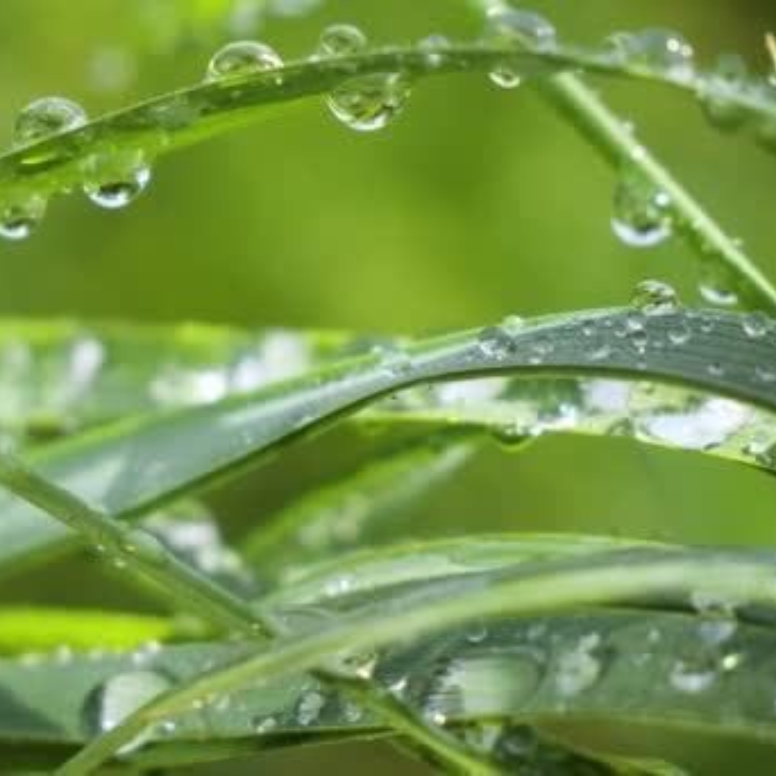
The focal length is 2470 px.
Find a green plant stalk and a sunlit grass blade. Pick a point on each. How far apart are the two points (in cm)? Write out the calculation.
Green plant stalk: pixel (157, 135), depth: about 11.5 cm
Sunlit grass blade: pixel (357, 504), depth: about 14.8 cm
Offset in the image plane: about 2.2 cm
Depth offset = 14.8 - 11.5 = 3.3 cm
Straight-line distance = sqrt(offset in the image plane^2 + depth offset^2) = sqrt(2.2^2 + 3.3^2) = 4.0 cm
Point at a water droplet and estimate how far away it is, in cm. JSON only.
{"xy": [121, 699], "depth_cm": 12.4}
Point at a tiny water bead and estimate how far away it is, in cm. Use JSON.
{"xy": [370, 100], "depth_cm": 11.9}
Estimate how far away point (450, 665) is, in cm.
10.8
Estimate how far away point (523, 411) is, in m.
0.121
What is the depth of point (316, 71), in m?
0.111
